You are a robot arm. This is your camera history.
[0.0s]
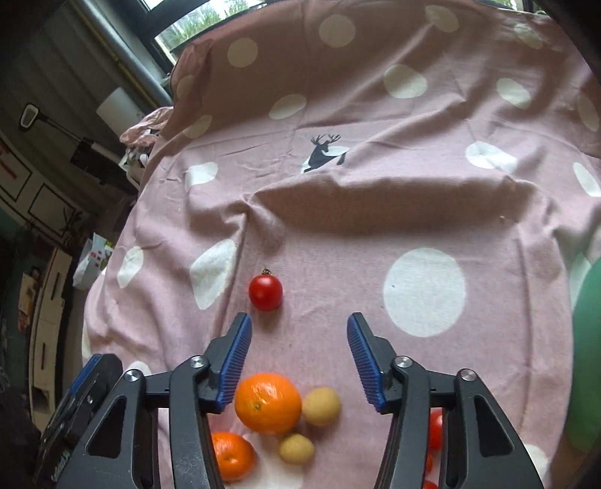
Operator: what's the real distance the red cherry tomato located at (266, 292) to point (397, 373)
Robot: 12.4 cm
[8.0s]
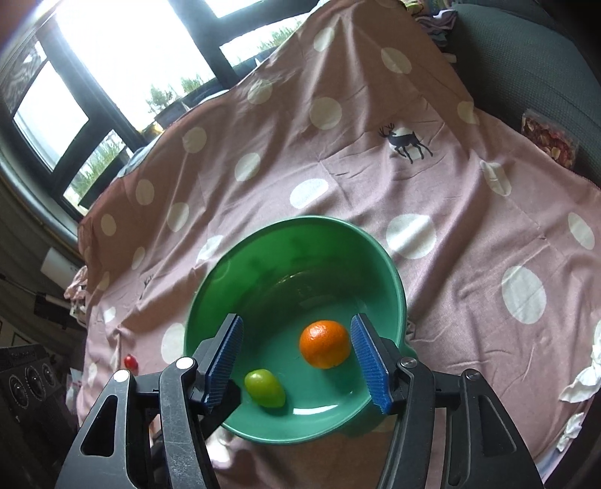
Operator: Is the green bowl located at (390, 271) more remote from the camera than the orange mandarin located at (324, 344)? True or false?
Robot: false
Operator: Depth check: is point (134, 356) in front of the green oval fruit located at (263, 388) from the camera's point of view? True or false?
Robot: false
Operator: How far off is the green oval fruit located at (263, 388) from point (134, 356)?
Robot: 33.2 cm
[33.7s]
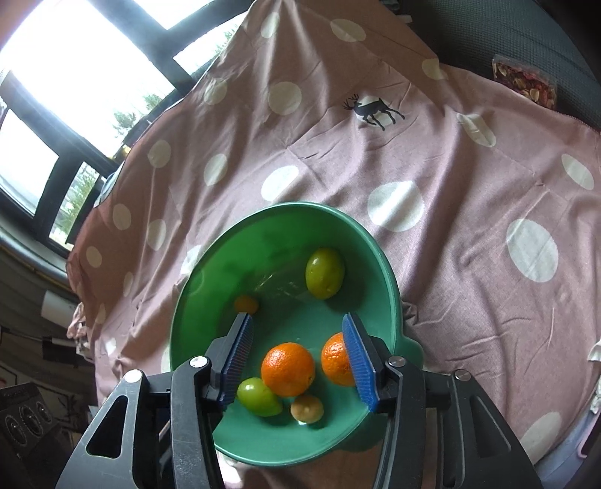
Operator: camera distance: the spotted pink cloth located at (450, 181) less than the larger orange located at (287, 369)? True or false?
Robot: false
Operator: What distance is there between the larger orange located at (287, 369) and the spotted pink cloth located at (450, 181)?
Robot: 24.0 cm
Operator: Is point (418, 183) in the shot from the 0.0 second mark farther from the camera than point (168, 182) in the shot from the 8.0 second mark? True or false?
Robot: false
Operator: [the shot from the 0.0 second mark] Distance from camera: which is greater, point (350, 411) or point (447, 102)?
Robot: point (447, 102)
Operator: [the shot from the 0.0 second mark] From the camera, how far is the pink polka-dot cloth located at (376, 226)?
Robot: 18.8 cm
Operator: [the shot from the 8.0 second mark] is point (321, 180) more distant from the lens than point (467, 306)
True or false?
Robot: true
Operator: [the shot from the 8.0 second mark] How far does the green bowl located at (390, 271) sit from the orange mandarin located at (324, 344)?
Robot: 8.5 cm
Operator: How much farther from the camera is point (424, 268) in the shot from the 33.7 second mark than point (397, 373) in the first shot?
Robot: 11.2 cm
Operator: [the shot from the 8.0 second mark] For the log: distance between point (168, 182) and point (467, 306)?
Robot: 64.4 cm
